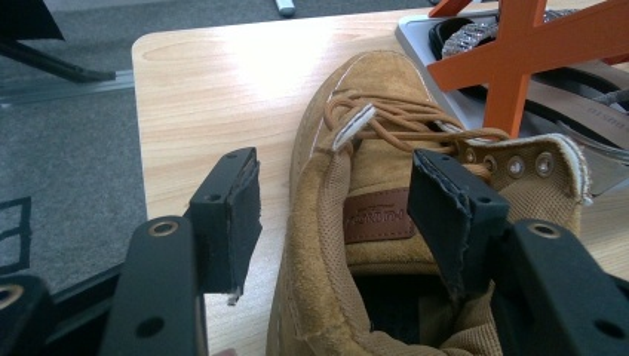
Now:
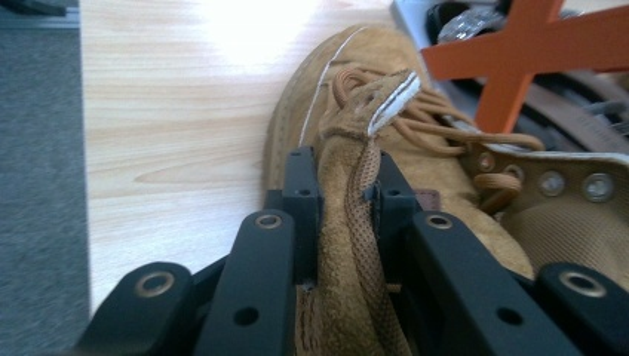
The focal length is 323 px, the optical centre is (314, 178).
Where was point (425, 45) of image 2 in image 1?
[430, 61]
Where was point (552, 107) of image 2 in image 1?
[560, 102]
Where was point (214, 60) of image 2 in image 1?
[242, 99]
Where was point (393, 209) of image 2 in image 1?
moved
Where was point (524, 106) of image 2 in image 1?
[530, 104]
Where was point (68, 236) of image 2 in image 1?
hidden
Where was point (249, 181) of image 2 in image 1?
[281, 199]
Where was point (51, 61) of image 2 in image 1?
[104, 119]
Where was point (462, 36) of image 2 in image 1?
[463, 48]
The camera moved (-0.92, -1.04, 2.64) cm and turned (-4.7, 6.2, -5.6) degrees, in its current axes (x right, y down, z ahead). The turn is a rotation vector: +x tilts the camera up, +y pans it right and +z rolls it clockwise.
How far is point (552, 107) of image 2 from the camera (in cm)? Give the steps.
In image 1: (560, 102)
Lens distortion: small
Corrected for the turn = (560, 102) rotated by (4.7, -6.2, 5.6) degrees = (520, 102)
Shift in x = 520 - 552 = -32 px
Pixels from centre = 520 - 314 = 206 px
Depth = (focal length · move right - pixels from centre · move ahead) / shift = (323 · (-0.92) - 206 · 2.64) / (-32) = (-297.16 - 543.84) / (-32) = -841 / (-32) = 26.3 cm
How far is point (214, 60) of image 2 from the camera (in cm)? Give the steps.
In image 1: (242, 99)
Lens distortion: small
Corrected for the turn = (242, 99) rotated by (4.7, -6.2, 5.6) degrees = (212, 59)
Shift in x = 212 - 214 = -2 px, too small to triangulate
Depth by eye ≈ 25.6 cm
